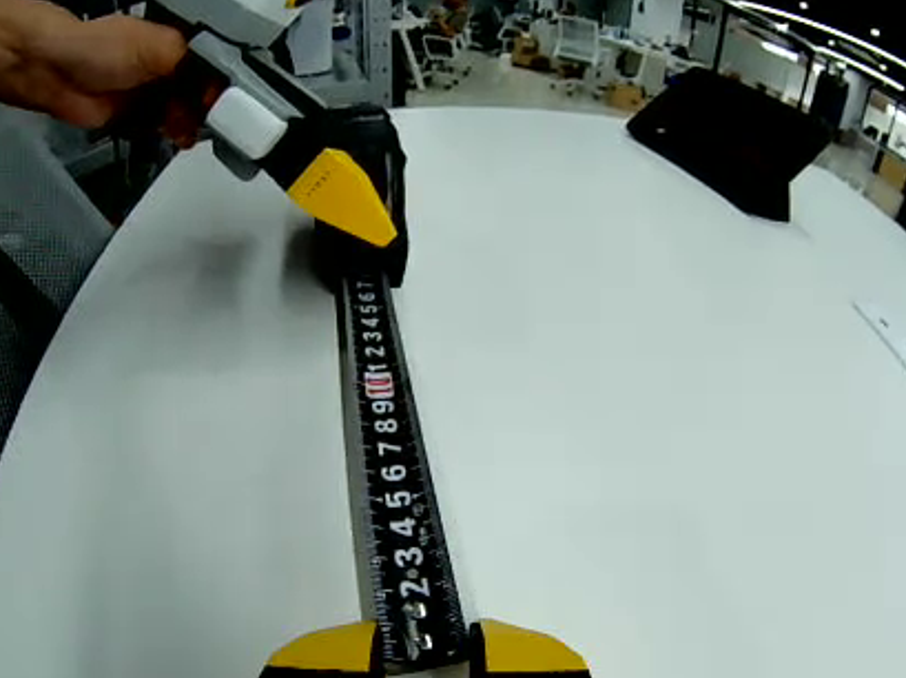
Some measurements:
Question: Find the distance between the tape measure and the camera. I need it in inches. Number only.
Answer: 5.4

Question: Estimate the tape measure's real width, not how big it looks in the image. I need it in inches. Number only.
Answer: 0.9

